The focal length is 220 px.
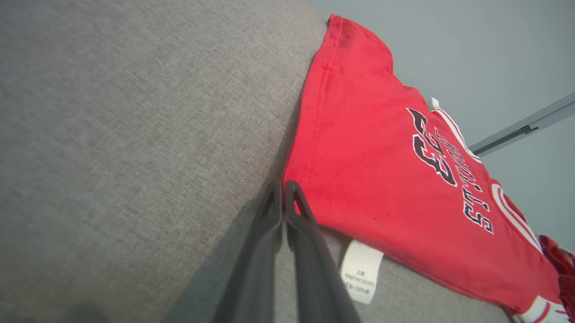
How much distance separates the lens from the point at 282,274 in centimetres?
10.8

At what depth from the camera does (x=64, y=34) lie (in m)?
0.096

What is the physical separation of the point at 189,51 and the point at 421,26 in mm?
671

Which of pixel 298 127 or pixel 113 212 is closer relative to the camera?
pixel 113 212

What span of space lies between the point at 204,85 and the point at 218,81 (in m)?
0.010

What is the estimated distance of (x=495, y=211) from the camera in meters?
0.292

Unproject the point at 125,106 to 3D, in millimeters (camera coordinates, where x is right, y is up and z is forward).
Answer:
(-75, 30, 99)

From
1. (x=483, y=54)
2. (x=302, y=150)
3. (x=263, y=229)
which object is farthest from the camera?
(x=483, y=54)

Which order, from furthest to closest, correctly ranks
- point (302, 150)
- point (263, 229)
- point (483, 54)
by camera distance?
point (483, 54), point (302, 150), point (263, 229)

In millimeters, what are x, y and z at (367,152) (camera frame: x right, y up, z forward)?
(62, 15, 172)

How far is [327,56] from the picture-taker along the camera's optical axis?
8.19 inches

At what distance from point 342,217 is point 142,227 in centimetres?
10.1

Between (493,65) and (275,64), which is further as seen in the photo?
(493,65)

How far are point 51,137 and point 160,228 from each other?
0.055 metres

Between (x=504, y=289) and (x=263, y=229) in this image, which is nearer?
(x=263, y=229)

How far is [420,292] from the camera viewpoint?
0.154m

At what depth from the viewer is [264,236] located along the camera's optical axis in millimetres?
72

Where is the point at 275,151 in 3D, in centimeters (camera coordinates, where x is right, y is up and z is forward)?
(-0.8, 1.2, 13.3)

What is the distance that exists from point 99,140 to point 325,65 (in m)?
0.179

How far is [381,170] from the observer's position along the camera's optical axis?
0.171 m

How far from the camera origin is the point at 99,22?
0.353ft

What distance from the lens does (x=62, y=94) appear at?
87mm

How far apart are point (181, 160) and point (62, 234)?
0.050 m
